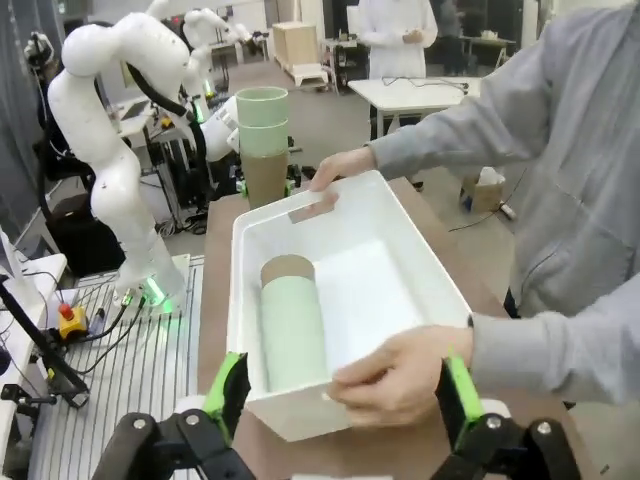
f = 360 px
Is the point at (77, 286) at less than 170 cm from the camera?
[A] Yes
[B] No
A
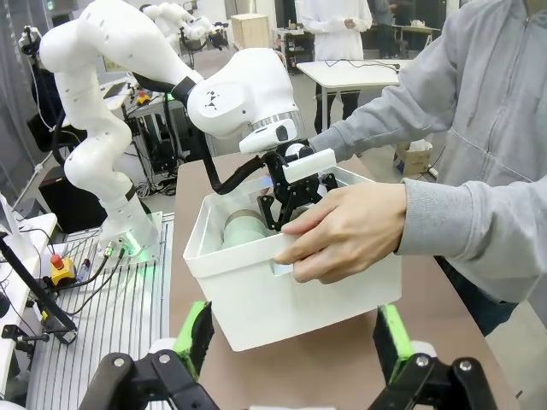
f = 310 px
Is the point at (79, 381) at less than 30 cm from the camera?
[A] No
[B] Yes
A
